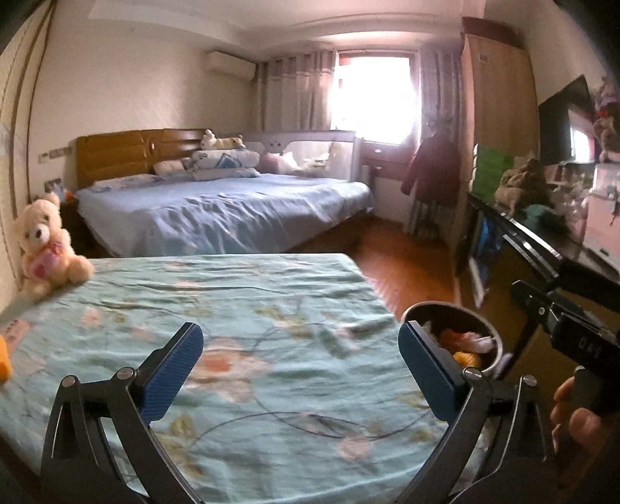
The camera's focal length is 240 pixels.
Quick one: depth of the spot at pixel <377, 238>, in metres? about 2.24 m
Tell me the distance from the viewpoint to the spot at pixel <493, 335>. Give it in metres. about 0.31 m
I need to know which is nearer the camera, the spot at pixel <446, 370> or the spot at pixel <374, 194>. the spot at pixel <446, 370>
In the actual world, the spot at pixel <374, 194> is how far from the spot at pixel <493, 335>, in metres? about 2.60 m
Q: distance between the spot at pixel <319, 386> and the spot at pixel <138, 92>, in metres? about 3.00 m
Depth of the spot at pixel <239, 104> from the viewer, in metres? about 2.97 m
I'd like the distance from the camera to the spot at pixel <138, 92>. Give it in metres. about 1.70 m
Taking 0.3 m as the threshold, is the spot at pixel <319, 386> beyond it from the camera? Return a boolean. false
